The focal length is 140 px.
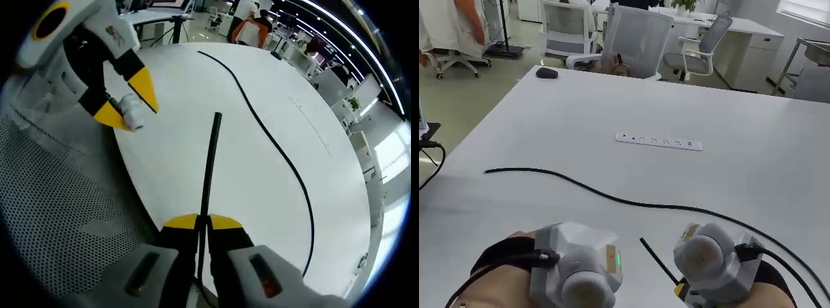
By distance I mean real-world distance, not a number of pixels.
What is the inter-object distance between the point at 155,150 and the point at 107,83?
265mm

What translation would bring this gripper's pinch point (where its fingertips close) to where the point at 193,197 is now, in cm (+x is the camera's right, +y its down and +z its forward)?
(-2.4, 0.3, 7.5)

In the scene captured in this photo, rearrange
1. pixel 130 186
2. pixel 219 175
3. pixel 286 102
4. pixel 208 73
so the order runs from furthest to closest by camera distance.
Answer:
pixel 286 102, pixel 208 73, pixel 219 175, pixel 130 186

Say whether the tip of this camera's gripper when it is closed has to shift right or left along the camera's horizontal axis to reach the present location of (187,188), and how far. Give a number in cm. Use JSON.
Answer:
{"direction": "left", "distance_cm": 3.3}

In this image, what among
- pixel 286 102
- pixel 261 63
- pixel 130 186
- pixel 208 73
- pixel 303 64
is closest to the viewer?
pixel 130 186

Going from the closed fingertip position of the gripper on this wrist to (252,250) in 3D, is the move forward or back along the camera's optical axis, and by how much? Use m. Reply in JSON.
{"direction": "back", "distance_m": 0.069}

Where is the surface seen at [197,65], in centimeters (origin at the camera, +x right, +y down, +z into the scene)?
(-2.6, -28.7, 36.4)

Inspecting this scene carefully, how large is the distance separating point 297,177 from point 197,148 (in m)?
0.243

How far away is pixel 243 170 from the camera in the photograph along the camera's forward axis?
24.3 cm

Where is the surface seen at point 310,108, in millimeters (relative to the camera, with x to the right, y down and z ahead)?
(488, -221, 470)

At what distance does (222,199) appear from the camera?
211 millimetres

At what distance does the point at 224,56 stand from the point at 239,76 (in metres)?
0.159

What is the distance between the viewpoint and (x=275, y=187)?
0.804ft

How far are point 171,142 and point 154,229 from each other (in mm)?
147

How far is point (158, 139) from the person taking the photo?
227 millimetres

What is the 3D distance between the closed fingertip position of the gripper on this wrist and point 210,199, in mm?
81

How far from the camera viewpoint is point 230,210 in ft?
0.673

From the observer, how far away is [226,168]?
0.772ft

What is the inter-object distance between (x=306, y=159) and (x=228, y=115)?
0.254 m

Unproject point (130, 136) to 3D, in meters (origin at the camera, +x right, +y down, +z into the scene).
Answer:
(-0.137, -0.034, 0.215)

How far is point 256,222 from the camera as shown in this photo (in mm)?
205

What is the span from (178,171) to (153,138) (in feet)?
0.248

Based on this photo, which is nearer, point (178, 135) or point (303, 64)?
point (178, 135)

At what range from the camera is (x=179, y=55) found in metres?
0.377

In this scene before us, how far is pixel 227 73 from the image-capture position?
0.379 metres

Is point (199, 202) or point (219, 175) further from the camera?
point (219, 175)
